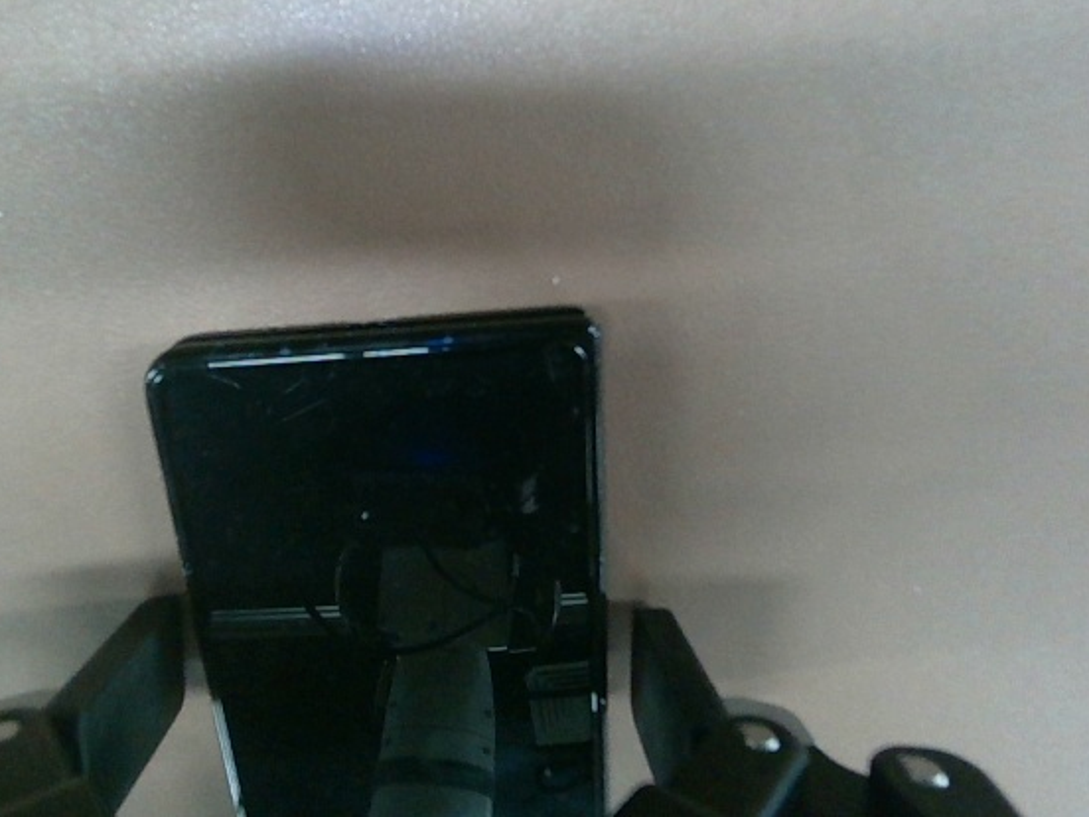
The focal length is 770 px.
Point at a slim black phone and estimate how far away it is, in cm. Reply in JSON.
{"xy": [383, 486], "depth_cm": 12.3}
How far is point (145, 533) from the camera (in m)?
0.135
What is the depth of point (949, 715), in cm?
15.4
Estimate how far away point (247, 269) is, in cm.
12.1
